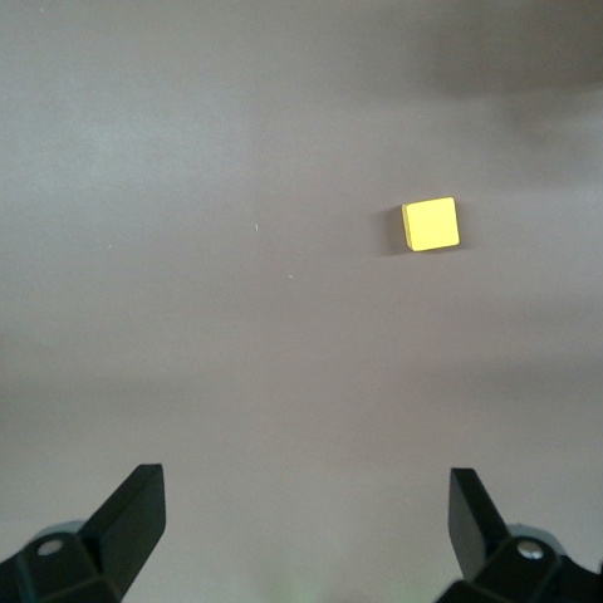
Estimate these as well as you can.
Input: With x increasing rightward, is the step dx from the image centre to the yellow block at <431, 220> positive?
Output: Yes
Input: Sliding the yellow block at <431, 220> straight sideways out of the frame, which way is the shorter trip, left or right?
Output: Right
